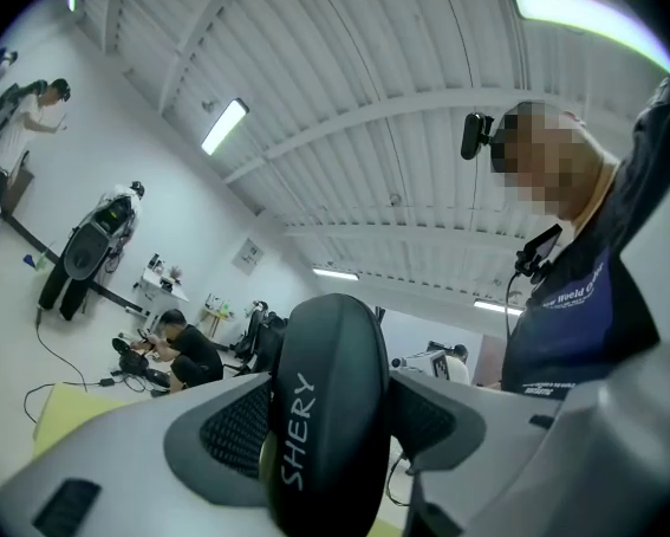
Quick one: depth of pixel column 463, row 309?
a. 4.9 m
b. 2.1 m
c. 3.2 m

c. 3.2 m

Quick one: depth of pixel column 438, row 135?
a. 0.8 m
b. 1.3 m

b. 1.3 m

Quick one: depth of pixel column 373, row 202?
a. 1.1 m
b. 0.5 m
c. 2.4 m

c. 2.4 m

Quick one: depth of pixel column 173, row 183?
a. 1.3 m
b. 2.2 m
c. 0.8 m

b. 2.2 m

